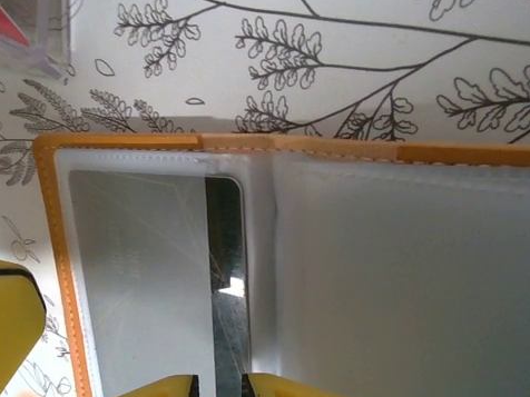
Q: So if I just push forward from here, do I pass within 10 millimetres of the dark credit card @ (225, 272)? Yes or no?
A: No.
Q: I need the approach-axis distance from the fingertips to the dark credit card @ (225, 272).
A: 1.5 centimetres.
